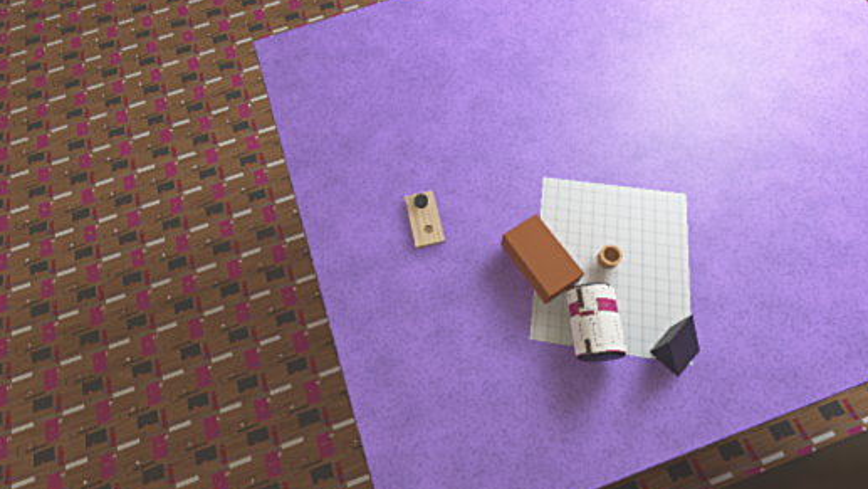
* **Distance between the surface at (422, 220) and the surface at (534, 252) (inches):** 8.2
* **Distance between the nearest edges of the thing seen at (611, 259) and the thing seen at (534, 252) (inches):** 1.9
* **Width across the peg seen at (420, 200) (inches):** 1.0
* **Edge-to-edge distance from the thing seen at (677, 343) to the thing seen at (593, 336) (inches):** 1.9
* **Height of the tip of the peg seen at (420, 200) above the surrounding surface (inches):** 0.4
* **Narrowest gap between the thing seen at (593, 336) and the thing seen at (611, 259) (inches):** 1.7
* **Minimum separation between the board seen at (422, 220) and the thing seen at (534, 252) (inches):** 3.9
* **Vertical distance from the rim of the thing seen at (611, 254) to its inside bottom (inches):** 0.9
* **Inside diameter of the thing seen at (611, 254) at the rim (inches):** 1.0
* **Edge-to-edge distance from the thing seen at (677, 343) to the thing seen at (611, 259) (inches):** 4.9
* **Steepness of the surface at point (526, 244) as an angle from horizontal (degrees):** 1
